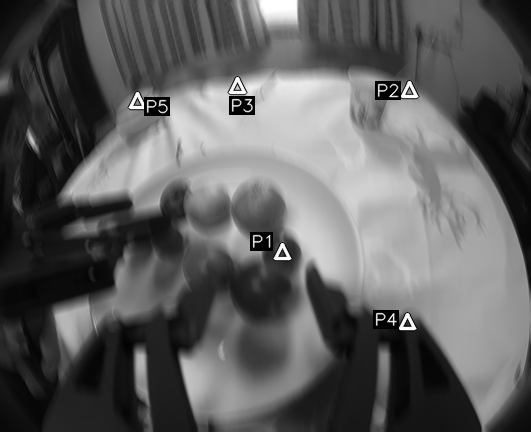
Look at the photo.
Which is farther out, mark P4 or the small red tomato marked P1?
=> As for mark P4 and the small red tomato marked P1, the farther away is the small red tomato marked P1.
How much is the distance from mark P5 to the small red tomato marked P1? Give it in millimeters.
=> Straight-line distance, mark P5 to the small red tomato marked P1: 499 millimetres.
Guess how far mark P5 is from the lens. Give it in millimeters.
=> The depth of mark P5 is 368 millimetres.
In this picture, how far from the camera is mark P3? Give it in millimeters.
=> From the viewpoint of this photo, mark P3 is 451 millimetres away.
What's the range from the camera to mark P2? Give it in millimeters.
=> Mark P2 lies at roughly 345 millimetres from the camera.
